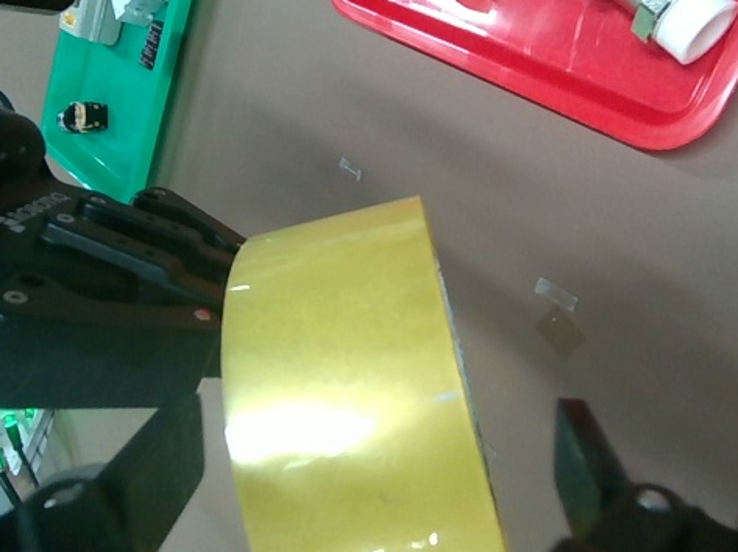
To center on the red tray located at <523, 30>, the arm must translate right.
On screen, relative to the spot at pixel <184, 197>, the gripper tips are lower.
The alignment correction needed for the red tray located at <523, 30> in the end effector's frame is 0.082 m to the right and 0.142 m up.
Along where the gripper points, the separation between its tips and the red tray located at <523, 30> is 0.274 m.
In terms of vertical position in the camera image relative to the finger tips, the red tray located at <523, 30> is further up.
